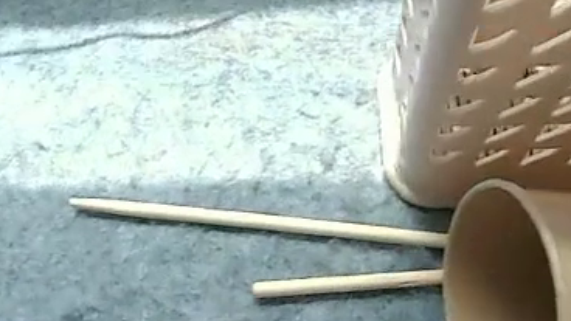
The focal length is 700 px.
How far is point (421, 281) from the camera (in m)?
0.25
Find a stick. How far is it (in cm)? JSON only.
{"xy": [391, 279], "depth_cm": 25.1}
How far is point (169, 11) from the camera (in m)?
0.32
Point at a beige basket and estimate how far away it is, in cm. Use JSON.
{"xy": [550, 27], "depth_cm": 17.6}
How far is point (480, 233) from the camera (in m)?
0.24
